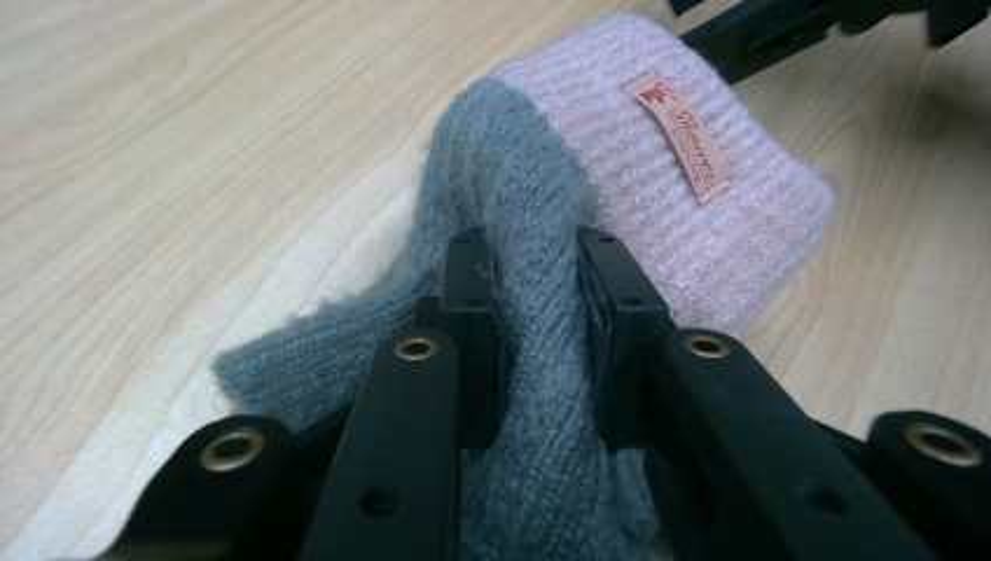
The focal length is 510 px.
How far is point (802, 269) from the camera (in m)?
0.174
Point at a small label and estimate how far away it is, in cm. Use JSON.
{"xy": [697, 150], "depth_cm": 10.4}
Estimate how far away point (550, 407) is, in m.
0.082
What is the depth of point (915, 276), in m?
0.176
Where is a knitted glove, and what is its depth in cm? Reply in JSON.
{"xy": [552, 160], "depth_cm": 9.4}
